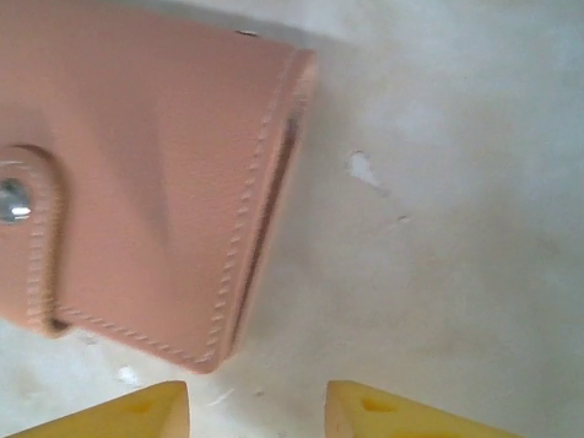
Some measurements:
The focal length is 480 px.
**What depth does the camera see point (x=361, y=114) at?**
4.5 in or so.

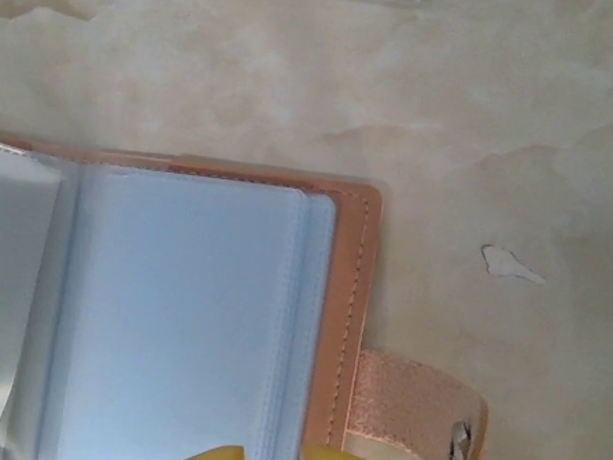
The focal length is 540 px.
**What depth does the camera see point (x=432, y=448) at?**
5.1 in or so.

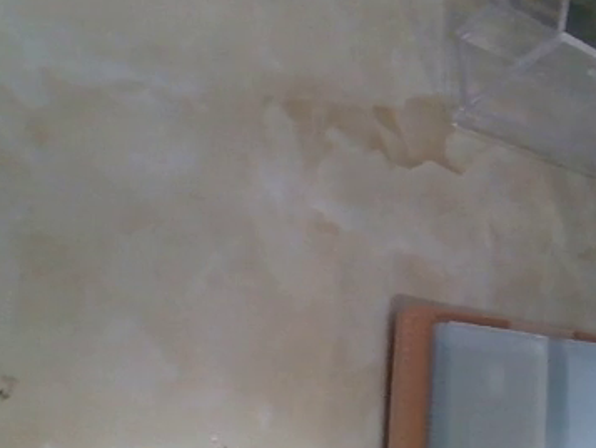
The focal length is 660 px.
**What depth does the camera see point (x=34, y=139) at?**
6.1 in or so.

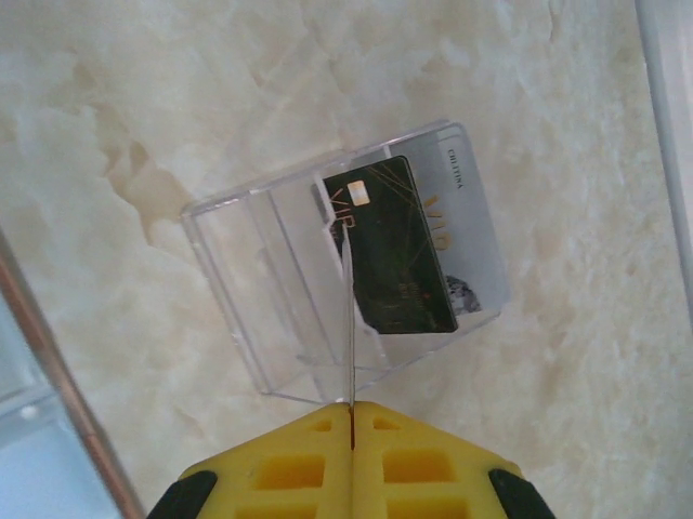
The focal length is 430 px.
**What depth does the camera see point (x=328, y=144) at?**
9.2 in or so.

